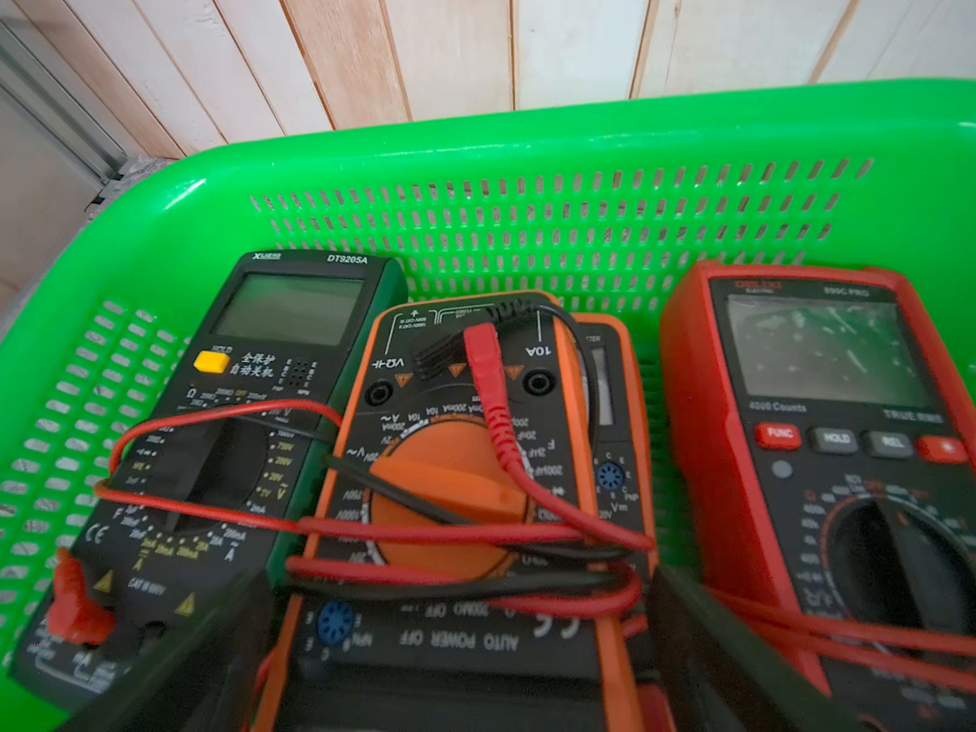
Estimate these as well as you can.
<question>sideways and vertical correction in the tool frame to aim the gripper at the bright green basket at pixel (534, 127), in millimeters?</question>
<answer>25 mm right and 93 mm up</answer>
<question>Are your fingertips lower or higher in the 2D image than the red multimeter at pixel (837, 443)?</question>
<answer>lower</answer>
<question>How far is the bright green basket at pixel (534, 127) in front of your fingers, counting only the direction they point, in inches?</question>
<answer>4.4 in</answer>
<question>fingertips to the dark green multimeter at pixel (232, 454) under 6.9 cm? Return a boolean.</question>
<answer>false</answer>
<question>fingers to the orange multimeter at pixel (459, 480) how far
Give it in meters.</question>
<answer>0.024 m</answer>
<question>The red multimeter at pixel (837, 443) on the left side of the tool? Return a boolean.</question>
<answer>false</answer>
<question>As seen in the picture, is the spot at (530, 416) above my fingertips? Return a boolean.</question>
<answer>true</answer>
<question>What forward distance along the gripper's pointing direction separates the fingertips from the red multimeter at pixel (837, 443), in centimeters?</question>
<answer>3.7 cm</answer>
